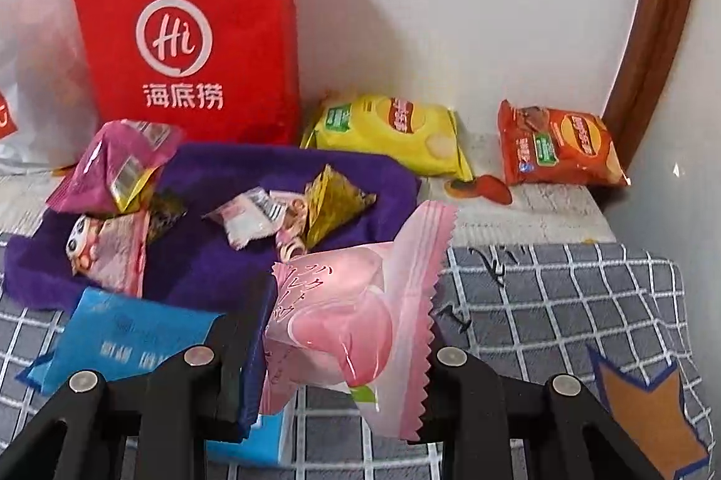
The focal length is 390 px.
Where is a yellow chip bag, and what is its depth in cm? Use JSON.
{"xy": [417, 136], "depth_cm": 41.8}
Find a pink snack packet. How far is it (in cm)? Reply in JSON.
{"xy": [350, 323], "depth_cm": 8.0}
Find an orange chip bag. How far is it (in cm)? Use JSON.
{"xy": [549, 145], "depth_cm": 41.3}
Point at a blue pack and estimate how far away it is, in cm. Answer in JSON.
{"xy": [121, 337], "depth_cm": 19.7}
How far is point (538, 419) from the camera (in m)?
0.060
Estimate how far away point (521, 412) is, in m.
0.061
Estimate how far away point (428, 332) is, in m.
0.073
